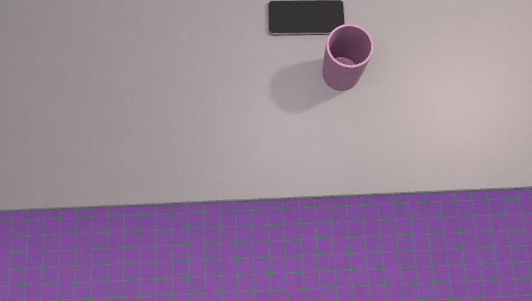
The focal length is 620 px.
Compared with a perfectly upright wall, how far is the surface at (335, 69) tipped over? 1°
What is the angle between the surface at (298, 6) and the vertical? 90°
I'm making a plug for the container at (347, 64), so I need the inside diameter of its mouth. 0.071m
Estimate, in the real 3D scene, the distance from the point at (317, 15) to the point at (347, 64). 0.112m
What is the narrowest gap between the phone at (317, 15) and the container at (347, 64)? 0.042m
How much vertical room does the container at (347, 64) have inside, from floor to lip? 0.122m
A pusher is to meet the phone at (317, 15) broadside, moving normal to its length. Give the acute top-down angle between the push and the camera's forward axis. 1°
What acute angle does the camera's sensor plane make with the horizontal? 15°
